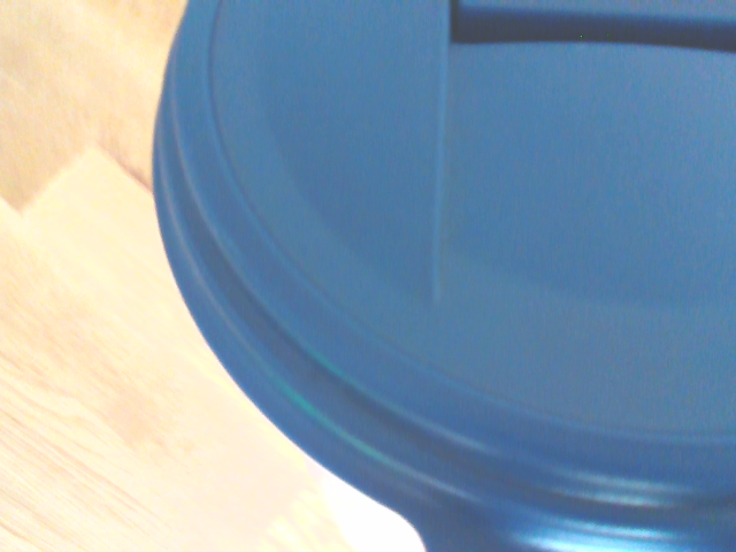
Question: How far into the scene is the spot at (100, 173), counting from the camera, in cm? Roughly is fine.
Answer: About 34 cm.

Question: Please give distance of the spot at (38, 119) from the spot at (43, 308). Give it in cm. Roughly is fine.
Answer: About 9 cm.

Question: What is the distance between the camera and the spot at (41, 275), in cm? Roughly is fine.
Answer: About 34 cm.

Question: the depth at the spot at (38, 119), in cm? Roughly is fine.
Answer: About 34 cm.

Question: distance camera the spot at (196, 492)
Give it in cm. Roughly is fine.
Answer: About 35 cm.

